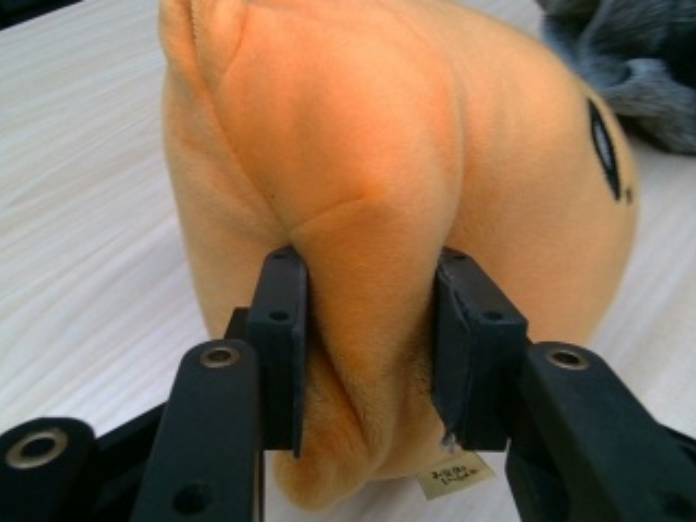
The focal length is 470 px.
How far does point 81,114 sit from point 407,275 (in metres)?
0.252

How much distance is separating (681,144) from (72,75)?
34.8cm

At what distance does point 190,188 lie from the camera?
0.328 ft

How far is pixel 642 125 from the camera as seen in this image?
259mm

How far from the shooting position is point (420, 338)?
3.81 inches

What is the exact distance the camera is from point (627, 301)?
0.197 m

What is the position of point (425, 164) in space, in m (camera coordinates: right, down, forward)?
(0.014, -0.017, 0.085)

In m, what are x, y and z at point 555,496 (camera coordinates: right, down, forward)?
(0.028, 0.032, 0.065)

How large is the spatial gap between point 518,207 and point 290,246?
59 mm

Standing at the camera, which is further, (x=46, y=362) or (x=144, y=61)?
(x=144, y=61)

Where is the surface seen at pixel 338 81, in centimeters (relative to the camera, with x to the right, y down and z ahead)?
(-0.2, -3.2, 8.3)

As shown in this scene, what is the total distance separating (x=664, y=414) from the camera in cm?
16.9

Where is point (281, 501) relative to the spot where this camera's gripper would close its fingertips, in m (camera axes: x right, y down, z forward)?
(-0.025, 0.068, 0.032)

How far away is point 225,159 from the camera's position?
0.095 meters

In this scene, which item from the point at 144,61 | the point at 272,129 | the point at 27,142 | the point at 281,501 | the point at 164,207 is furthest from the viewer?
the point at 144,61

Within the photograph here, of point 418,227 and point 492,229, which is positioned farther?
point 492,229

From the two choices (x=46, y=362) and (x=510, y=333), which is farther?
(x=46, y=362)

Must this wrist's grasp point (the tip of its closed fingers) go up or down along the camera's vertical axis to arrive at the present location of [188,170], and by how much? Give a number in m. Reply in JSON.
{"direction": "up", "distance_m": 0.027}

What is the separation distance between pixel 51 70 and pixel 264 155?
0.279 metres

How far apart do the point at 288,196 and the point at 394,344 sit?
0.036 metres

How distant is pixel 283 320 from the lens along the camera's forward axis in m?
0.075

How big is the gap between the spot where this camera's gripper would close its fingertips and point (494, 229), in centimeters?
3.5

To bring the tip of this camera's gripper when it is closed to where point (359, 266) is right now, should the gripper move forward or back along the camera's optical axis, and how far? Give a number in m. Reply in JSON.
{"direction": "back", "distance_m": 0.026}

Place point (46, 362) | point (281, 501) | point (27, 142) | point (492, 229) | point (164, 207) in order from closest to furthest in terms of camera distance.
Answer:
point (492, 229), point (281, 501), point (46, 362), point (164, 207), point (27, 142)

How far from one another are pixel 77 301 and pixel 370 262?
153 mm

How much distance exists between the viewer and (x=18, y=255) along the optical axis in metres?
0.199

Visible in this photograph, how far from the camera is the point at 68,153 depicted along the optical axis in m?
0.240
